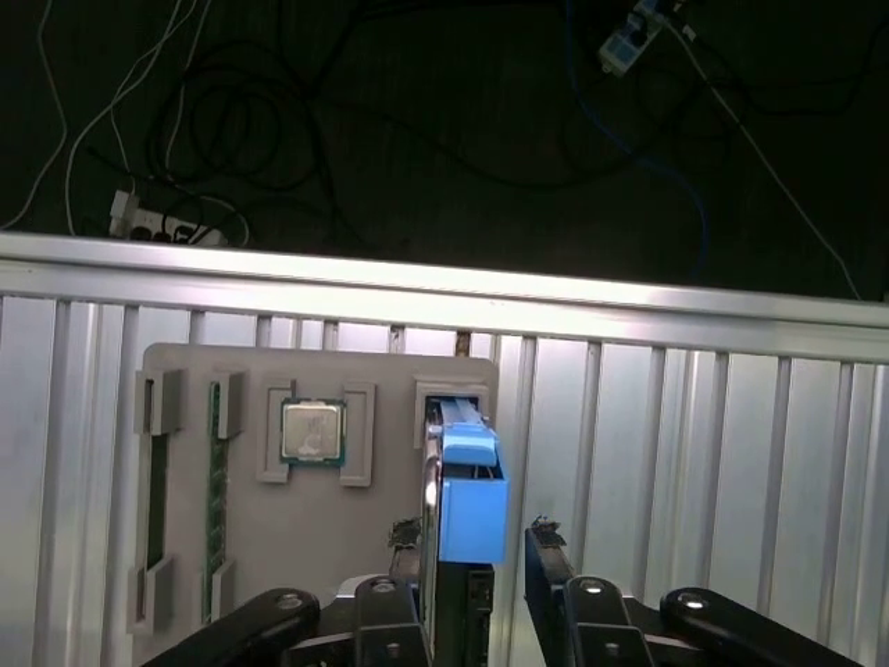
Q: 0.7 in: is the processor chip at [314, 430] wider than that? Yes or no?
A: yes
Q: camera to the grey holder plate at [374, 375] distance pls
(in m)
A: roughly 0.323 m
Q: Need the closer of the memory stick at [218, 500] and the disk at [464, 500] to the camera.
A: the disk
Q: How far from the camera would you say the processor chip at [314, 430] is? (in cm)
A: roughly 31.0 cm
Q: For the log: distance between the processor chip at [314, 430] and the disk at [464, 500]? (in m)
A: roughly 0.159 m
